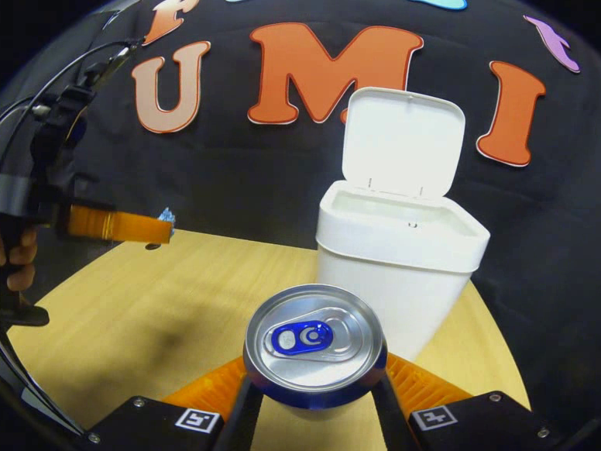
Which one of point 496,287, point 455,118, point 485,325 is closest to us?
point 455,118

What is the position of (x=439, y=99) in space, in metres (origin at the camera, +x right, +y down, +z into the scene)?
(0.208, -0.229, 0.293)

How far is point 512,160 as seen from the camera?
0.395 metres

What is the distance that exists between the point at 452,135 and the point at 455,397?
39.6 centimetres

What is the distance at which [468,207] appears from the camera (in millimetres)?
502

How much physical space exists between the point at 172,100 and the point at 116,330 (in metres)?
0.627

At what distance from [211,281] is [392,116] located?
20.96 inches

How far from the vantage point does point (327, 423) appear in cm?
23.5

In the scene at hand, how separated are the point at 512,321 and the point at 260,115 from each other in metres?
0.950

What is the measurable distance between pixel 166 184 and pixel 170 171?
0.060m

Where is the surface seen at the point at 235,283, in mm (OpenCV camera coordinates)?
(-151, 148, 546)

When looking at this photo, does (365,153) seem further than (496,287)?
No

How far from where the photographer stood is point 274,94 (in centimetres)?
46.0

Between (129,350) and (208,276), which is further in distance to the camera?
(208,276)

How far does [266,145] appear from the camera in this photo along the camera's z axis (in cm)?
54.2

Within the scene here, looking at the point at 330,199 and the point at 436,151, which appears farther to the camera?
the point at 436,151

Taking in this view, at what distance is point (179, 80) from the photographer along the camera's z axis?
0.471m

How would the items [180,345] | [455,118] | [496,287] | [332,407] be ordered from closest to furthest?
[332,407] → [455,118] → [180,345] → [496,287]

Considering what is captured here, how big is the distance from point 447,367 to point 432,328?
15.2 centimetres

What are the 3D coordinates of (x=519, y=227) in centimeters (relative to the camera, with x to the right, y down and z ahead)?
(58.9, -1.4, 47.7)

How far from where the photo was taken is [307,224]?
0.651 m

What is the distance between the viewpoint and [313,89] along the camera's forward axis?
436 millimetres

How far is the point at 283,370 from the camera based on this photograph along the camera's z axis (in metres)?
0.086
